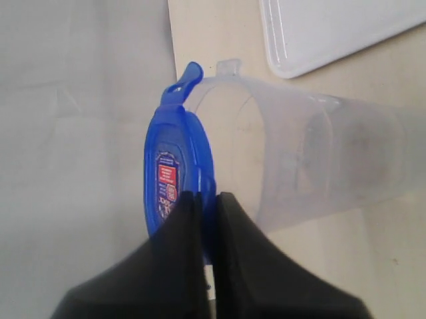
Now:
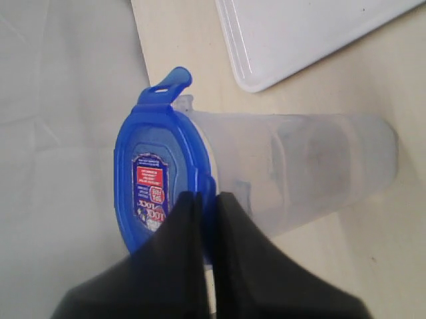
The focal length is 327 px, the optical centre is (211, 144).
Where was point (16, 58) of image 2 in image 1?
[47, 21]
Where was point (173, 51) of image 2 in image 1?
[204, 31]
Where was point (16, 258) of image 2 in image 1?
[29, 220]
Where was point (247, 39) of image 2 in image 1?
[286, 23]
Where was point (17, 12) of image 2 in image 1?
out of view
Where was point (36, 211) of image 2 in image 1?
[52, 175]
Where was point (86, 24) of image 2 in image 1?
out of view
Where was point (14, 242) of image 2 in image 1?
[28, 204]
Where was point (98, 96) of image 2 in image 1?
[123, 70]
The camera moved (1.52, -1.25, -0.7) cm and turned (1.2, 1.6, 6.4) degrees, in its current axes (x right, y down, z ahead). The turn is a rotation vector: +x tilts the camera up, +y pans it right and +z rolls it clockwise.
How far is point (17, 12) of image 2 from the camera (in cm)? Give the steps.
In image 1: out of view, so can't triangulate
Estimated depth ≈ 47.4 cm
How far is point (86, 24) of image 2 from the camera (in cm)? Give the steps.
In image 1: out of view, so can't triangulate
Estimated depth ≈ 52.8 cm
